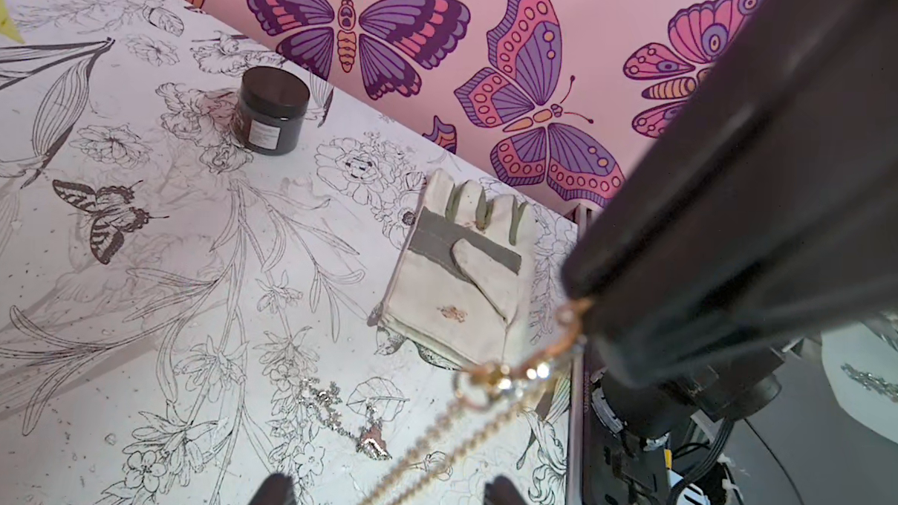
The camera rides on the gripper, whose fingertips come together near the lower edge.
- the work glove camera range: 50.6 cm
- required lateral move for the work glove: Right
